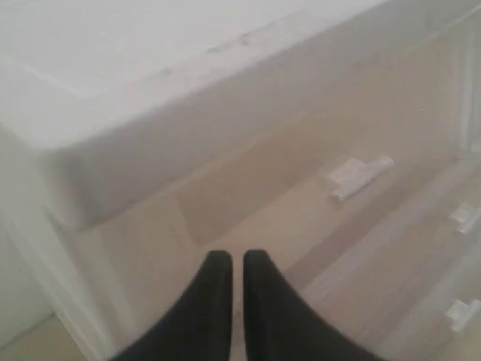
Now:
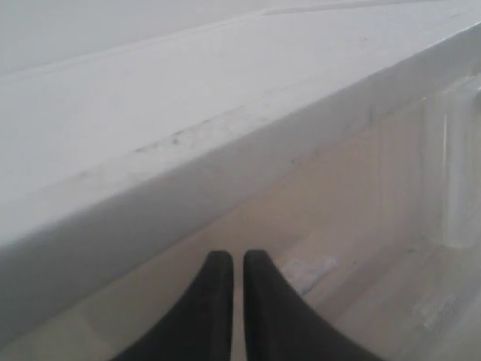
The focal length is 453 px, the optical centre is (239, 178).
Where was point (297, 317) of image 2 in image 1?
on the gripper
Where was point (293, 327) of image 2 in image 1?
on the gripper
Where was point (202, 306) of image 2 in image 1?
on the gripper
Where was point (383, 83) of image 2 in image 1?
out of view
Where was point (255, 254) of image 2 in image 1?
on the gripper
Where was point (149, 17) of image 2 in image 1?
out of view
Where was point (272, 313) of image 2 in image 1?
on the gripper
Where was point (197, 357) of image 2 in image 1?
on the gripper
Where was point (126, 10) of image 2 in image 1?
out of view
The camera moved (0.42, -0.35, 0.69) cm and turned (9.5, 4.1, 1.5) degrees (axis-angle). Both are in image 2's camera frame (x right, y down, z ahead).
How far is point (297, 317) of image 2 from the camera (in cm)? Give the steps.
Match in image 1: it moves with the camera, so can't triangulate
Depth ≈ 7.9 cm
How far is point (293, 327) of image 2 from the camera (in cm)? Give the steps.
Match in image 1: it moves with the camera, so can't triangulate
Depth ≈ 7.5 cm
